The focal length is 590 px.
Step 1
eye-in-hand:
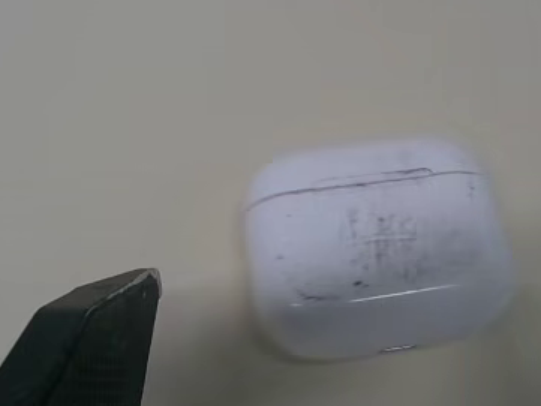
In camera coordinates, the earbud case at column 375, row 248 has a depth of 99 millimetres.
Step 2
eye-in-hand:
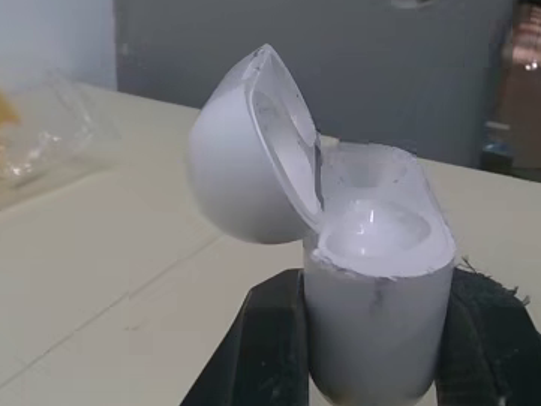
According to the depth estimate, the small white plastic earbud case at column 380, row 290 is 71 millimetres from the camera.
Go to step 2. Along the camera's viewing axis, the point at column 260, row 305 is 79 millimetres out.
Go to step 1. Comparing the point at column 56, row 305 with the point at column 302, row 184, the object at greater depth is the point at column 302, row 184.
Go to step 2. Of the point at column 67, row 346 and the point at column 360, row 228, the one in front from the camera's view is the point at column 360, row 228.
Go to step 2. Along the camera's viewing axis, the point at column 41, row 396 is 281 millimetres out.
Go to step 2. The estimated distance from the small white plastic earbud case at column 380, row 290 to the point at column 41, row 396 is 255 millimetres.
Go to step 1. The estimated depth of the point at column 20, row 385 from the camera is 65 millimetres.
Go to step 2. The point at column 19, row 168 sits 488 millimetres from the camera.
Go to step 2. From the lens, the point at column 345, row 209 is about 80 millimetres away.
